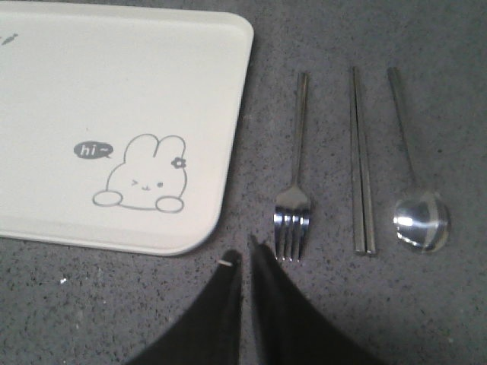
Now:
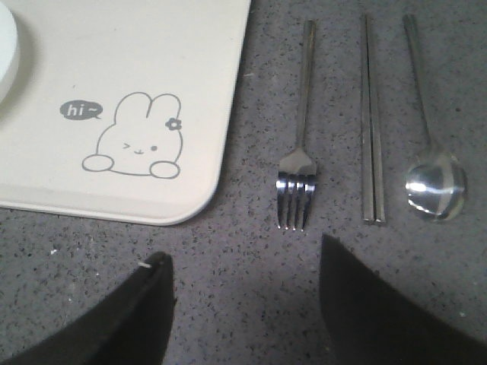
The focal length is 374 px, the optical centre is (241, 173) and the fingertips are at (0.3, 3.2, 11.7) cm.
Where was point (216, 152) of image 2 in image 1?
[218, 188]
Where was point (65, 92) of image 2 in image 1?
[79, 134]
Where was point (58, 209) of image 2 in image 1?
[69, 240]
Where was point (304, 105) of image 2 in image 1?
[298, 146]
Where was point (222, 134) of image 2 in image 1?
[223, 172]
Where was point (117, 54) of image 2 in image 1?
[127, 100]
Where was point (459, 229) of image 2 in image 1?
[445, 260]
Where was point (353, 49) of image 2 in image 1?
[342, 97]
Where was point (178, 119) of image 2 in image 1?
[183, 158]
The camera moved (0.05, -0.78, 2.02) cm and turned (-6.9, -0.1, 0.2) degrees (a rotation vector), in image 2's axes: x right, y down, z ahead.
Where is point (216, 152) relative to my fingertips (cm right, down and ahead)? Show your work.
Same point in image 1: (218, 188)
Lens distortion: small
Corrected for the turn = (218, 188) rotated by (6.9, 0.1, -0.2) degrees = (219, 143)
Disparity in y = 143 - 152 = -9 px, too small to triangulate
Depth ≈ 25.1 cm
Right of the camera = (x - centre x) * depth / focal length = (216 - 241) * 25.1 / 374 = -1.7 cm
Down from the camera = (y - centre y) * depth / focal length = (152 - 173) * 25.1 / 374 = -1.4 cm
Offset = (right, down, depth) - fingertips = (-1.7, -1.4, 25.1) - (0.3, 3.2, 11.7) = (-2.0, -4.6, 13.4) cm
Between the fingers? no
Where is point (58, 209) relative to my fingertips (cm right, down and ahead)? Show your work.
Same point in image 1: (69, 240)
Lens distortion: small, but the point shifts too little to triangulate reliably
Depth ≈ 23.7 cm
Right of the camera = (x - centre x) * depth / focal length = (58 - 241) * 23.7 / 374 = -11.6 cm
Down from the camera = (y - centre y) * depth / focal length = (209 - 173) * 23.7 / 374 = 2.3 cm
Offset = (right, down, depth) - fingertips = (-11.6, 2.3, 23.7) - (0.3, 3.2, 11.7) = (-11.9, -0.9, 12.0) cm
Between the fingers? no
